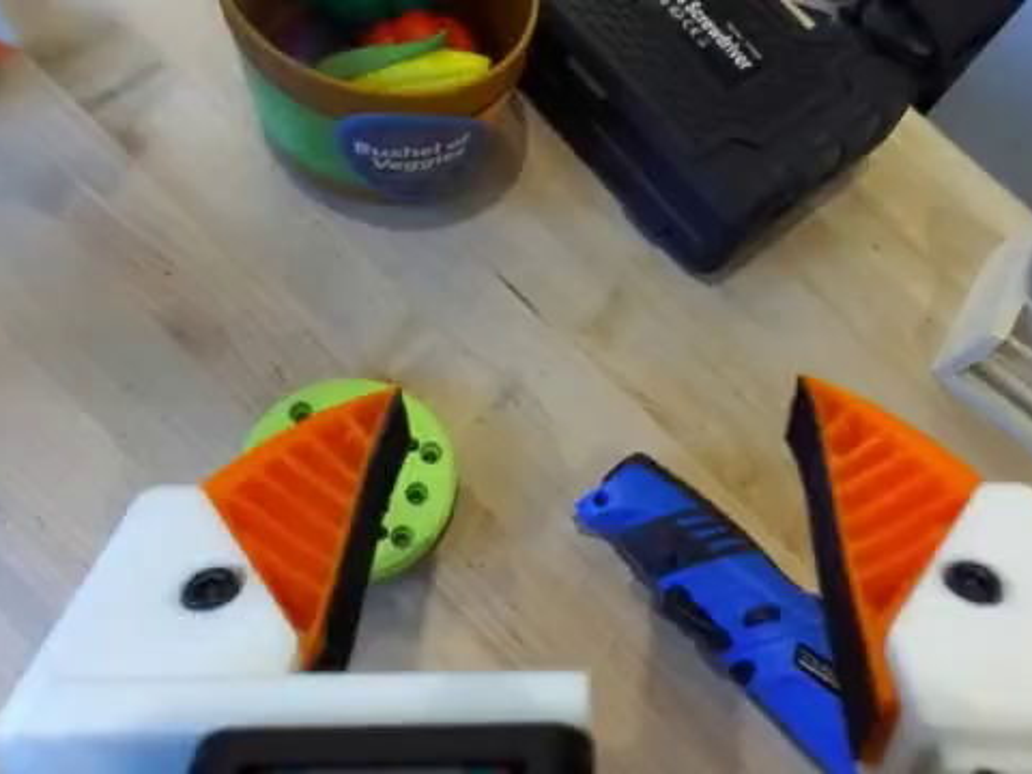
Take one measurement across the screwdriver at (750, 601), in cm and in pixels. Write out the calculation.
Real span ~ 4.8 cm
Edges: (705, 649), (782, 570)
Span in pixels = sqrt((782 - 705)**2 + (649 - 570)**2) = 110 px
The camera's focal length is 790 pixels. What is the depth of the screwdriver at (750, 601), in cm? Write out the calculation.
Depth = focal length * real span / span in pixels = 790 * 4.8 / 110 = 34.5 cm
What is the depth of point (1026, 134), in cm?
124.6
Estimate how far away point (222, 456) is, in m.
0.341
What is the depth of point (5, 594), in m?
0.301
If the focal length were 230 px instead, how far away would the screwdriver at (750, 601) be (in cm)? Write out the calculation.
Depth = focal length * real span / span in pixels = 230 * 4.8 / 110 = 10.0 cm
